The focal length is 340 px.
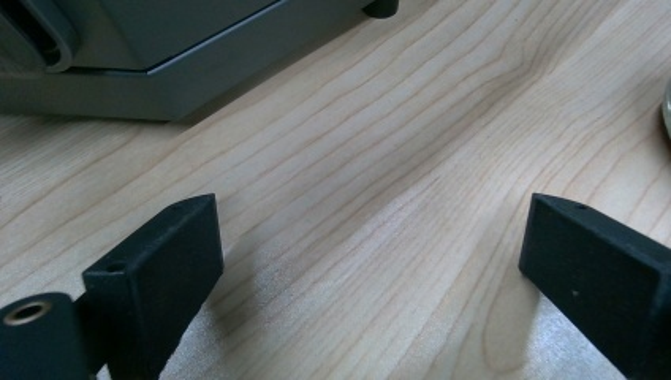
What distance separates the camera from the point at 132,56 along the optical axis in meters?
0.066

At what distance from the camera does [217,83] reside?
0.084m

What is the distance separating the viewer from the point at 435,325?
66 mm

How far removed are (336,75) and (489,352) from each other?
0.078m

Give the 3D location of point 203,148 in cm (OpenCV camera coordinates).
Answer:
(-3.4, -1.1, 8.7)

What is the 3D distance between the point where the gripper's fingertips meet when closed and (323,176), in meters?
0.035

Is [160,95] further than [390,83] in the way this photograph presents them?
No

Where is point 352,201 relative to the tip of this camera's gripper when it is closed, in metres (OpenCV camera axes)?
(-0.006, -0.005, -0.034)

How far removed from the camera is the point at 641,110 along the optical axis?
3.67 inches

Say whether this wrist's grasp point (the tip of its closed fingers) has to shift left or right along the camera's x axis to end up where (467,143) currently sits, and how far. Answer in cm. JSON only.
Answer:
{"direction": "right", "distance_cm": 2.4}

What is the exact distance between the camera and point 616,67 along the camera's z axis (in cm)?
10.1

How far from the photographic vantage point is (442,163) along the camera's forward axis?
0.084m

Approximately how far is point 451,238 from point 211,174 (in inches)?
2.27

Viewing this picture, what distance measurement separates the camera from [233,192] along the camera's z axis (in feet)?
0.264

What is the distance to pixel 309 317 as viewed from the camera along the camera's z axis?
6.7 cm

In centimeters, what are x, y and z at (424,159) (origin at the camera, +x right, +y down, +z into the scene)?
(2.2, -0.8, 8.5)

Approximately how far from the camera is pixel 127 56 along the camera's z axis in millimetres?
66

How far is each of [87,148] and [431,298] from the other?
0.090 meters

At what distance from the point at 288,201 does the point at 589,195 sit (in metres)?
0.070

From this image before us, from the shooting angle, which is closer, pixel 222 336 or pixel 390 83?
pixel 222 336

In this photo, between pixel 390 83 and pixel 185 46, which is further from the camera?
pixel 390 83

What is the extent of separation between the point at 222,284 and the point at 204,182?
0.025m

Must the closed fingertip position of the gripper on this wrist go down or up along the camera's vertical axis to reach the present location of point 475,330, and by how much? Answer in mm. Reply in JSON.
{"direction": "down", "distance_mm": 19}

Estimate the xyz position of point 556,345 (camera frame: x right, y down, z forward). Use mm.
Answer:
(41, 29, 64)

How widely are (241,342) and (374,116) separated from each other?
0.205ft
